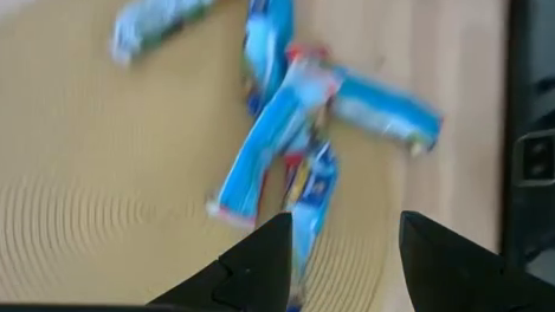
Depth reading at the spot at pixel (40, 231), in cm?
About 28.4cm

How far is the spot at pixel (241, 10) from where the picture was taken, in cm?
About 32.7cm

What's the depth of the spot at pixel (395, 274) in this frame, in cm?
About 31.8cm

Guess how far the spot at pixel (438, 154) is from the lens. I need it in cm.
About 33.8cm

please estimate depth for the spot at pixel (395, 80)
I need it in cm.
About 34.0cm

